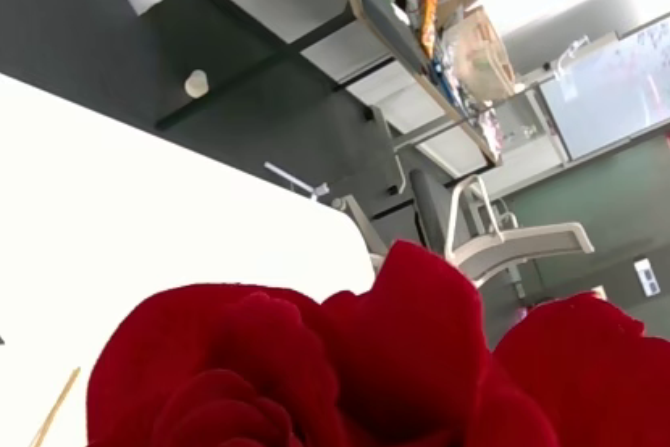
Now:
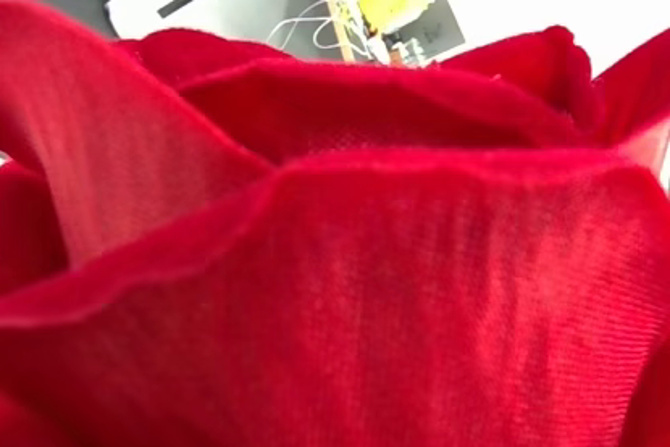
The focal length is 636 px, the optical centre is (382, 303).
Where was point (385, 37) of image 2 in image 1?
out of view
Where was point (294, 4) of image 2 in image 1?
out of view
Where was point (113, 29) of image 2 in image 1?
out of view
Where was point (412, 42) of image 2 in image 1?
out of view
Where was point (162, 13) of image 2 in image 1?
out of view
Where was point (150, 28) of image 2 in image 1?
out of view
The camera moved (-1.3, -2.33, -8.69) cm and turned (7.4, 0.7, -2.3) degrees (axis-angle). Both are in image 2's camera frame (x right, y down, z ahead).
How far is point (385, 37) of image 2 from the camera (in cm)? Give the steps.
In image 1: out of view, so can't triangulate
Depth by eye ≈ 233.3 cm
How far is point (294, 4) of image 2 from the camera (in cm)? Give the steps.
In image 1: out of view, so can't triangulate
Depth by eye ≈ 227.5 cm
